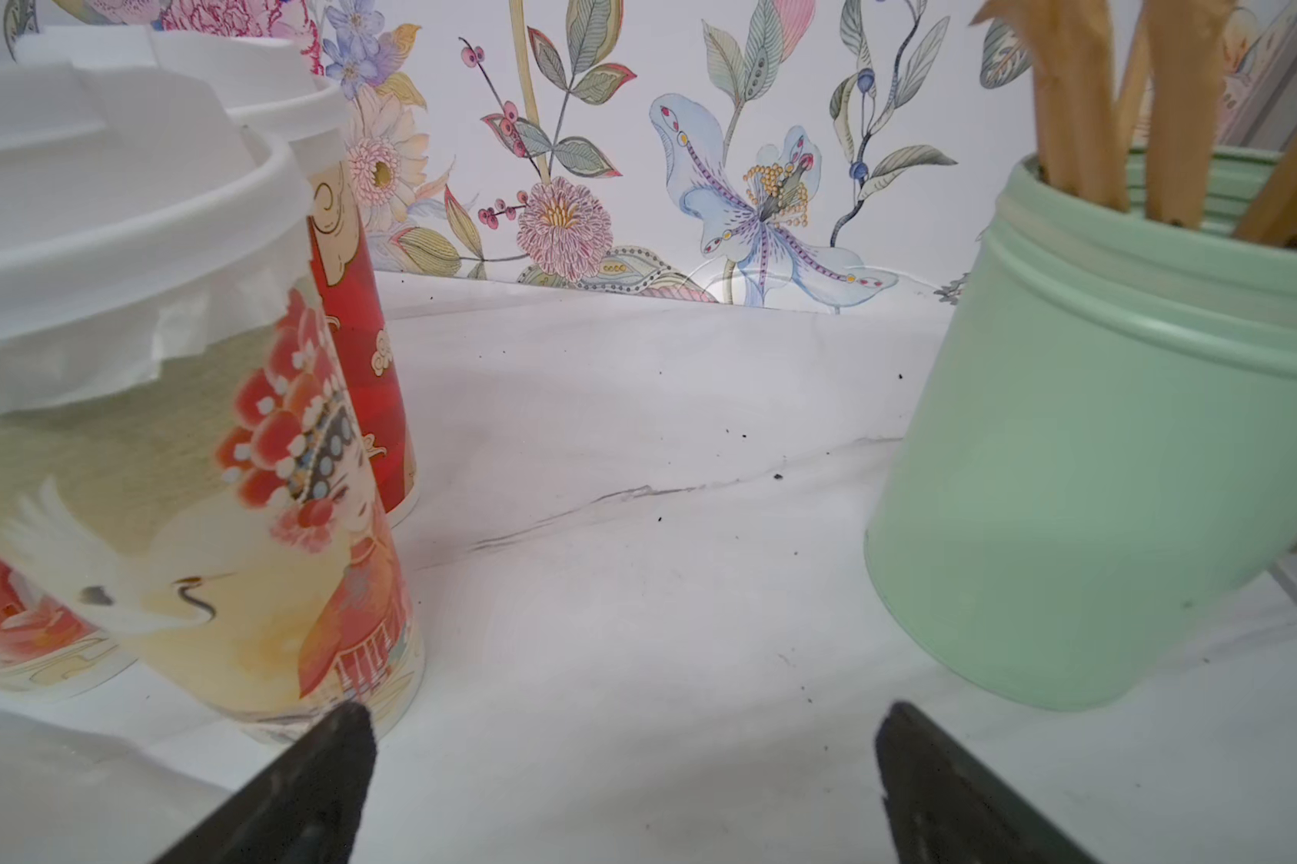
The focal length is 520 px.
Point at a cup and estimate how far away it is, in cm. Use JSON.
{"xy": [134, 436], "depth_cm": 8.5}
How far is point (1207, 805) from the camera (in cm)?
16.7
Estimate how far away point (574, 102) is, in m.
0.418
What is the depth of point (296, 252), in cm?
9.7
